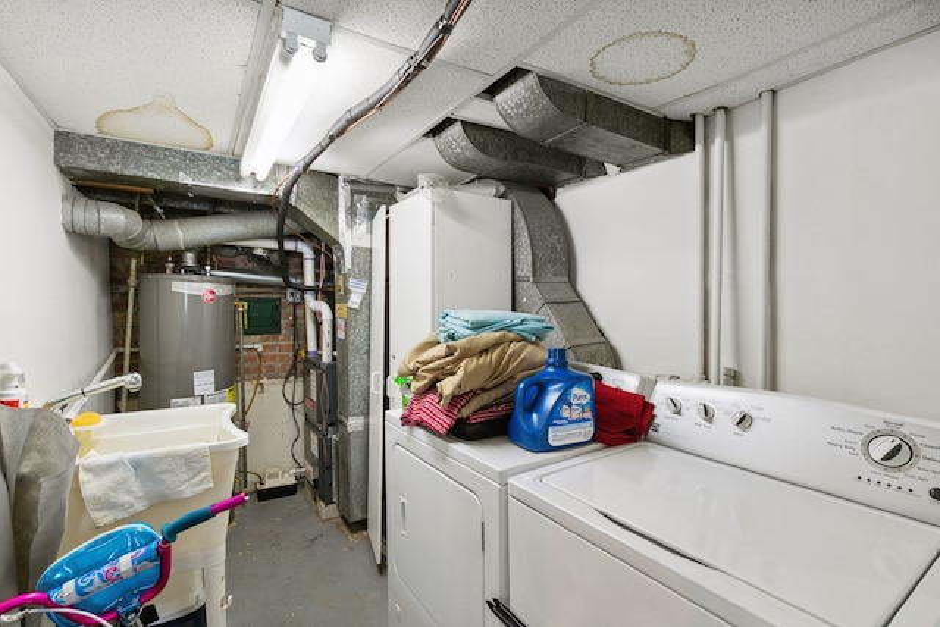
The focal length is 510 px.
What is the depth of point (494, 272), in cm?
232.5
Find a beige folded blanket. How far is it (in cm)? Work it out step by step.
Position in the image: (473, 366)
Edge pixels: (398, 373), (544, 360)
Size in the image = sqrt((544 - 398)**2 + (373 - 360)**2) = 147 px
Physical size ~ 44.3 cm
Depth = focal length * physical size / size in the image = 510 * 44.3 / 147 = 153.7 cm
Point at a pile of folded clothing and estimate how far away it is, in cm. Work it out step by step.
Position in the image: (472, 370)
Edge pixels: (403, 423), (541, 316)
Size in the image = sqrt((541 - 403)**2 + (423 - 316)**2) = 175 px
Physical size ~ 53.1 cm
Depth = focal length * physical size / size in the image = 510 * 53.1 / 175 = 154.7 cm
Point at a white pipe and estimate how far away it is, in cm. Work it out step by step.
Position in the image: (768, 245)
Edge pixels: (765, 386), (768, 90)
Size in the image = sqrt((768 - 765)**2 + (386 - 90)**2) = 296 px
Physical size ~ 99.6 cm
Depth = focal length * physical size / size in the image = 510 * 99.6 / 296 = 171.6 cm
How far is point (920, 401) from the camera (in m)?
1.448
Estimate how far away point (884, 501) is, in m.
1.148
